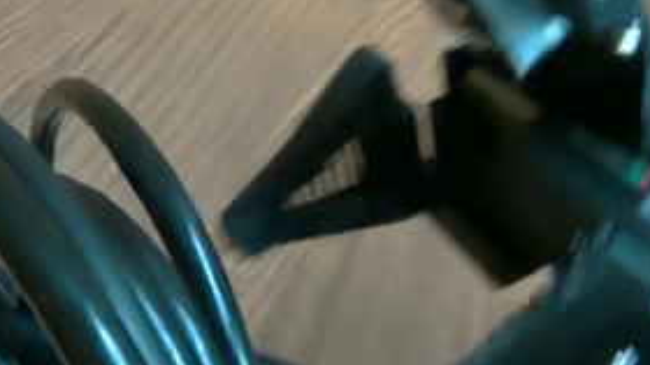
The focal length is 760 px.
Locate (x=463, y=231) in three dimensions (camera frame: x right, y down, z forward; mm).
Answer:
(47, 17, 262)

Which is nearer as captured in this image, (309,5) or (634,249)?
(634,249)

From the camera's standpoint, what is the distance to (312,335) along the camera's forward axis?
39.4 cm

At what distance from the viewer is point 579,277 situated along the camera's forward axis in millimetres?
171

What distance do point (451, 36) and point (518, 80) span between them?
1.476ft

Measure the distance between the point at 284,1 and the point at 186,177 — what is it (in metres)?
0.201

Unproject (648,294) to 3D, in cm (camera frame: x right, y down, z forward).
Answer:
(6.9, 2.4, 16.6)

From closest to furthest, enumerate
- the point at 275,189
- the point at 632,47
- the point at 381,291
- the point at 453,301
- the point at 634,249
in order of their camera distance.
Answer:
the point at 634,249 < the point at 632,47 < the point at 275,189 < the point at 381,291 < the point at 453,301

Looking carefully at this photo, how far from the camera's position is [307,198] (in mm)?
256

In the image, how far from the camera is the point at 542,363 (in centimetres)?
17.5

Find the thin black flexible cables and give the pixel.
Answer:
(189, 326)

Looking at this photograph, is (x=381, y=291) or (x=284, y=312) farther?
(x=381, y=291)

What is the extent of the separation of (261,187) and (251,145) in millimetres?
204

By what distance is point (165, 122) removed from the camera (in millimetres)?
424

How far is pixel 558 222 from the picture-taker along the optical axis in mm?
207

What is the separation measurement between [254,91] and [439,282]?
0.548ft

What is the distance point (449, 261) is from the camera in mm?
491

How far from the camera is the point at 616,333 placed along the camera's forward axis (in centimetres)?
17.2
